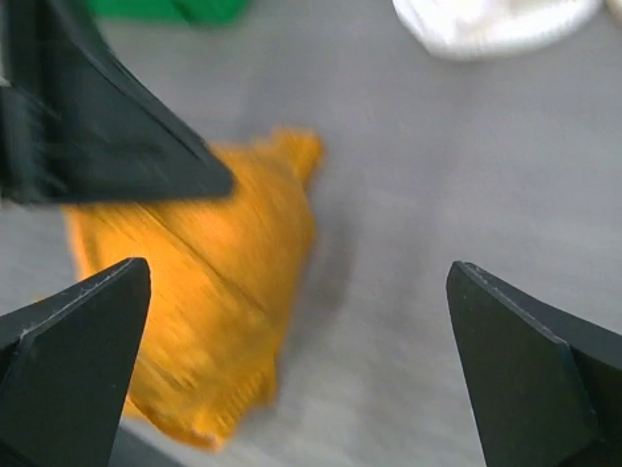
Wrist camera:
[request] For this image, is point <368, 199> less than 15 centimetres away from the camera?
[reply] no
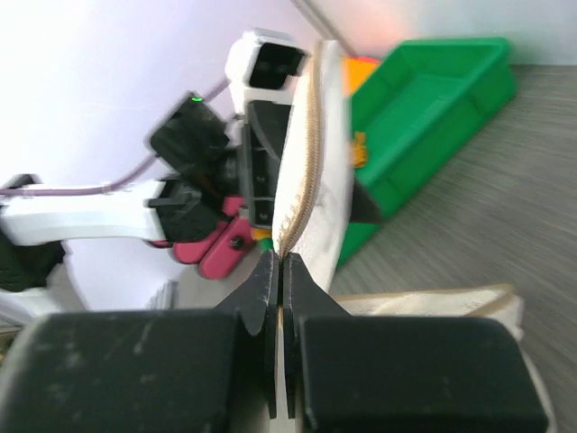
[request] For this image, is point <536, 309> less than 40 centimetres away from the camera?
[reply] yes
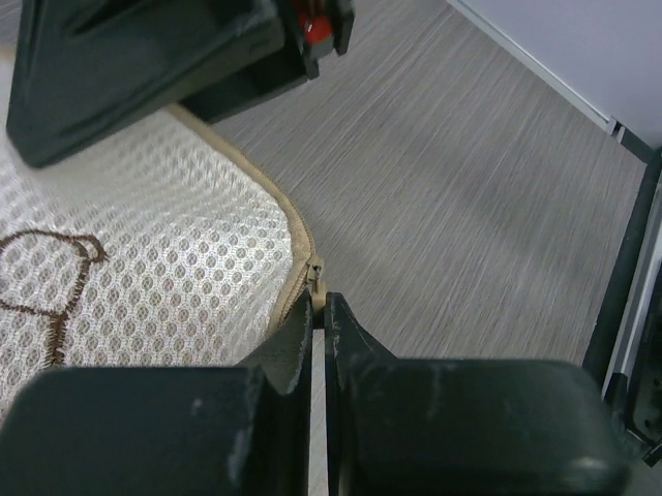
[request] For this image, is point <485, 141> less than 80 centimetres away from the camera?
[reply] yes
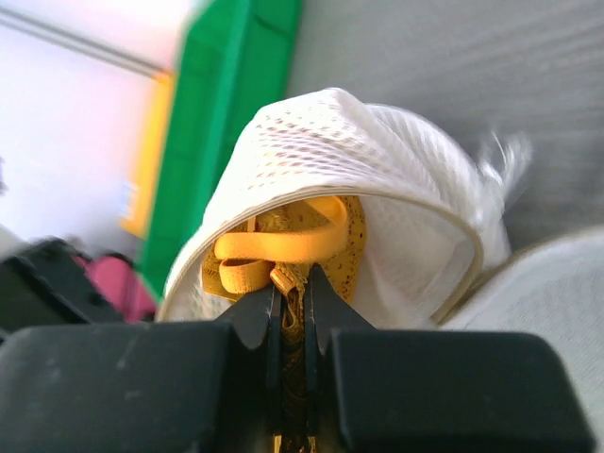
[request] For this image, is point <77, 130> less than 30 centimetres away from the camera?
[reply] no
